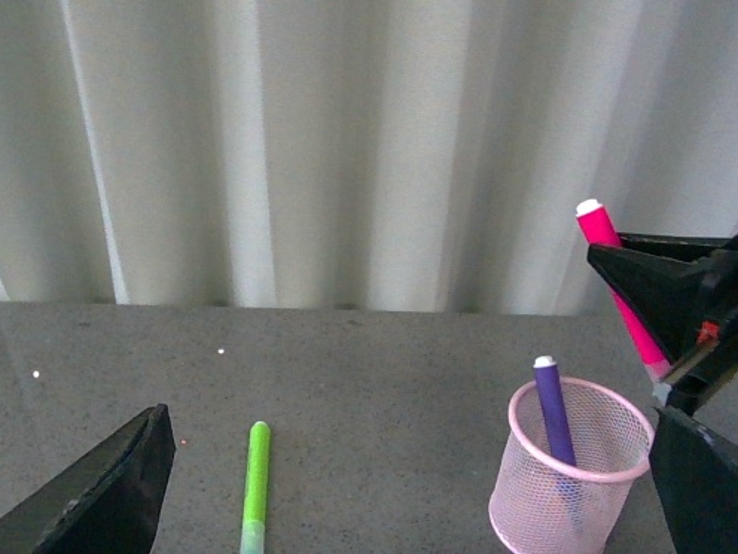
Q: Give the depth of the spot at [403, 368] relative to the camera. Use mm. Digits only.
A: 571
Q: camera to the spot at [427, 548] distance pls
Use mm. Digits only.
A: 395
Q: At what distance from the camera does the spot at [289, 152] appear? Use mm. Digits only.
A: 559
Q: How much is the distance from the spot at [390, 331] to the spot at [734, 209]? Use mm. Digits only.
A: 368
